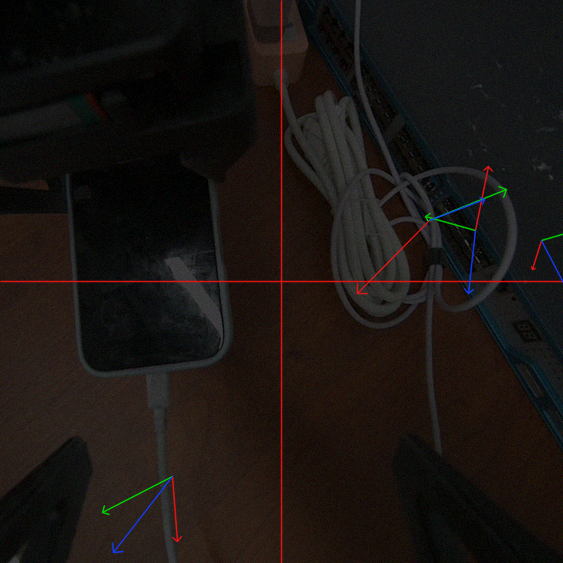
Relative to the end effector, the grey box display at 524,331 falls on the right.
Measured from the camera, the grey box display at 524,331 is 233 mm away.
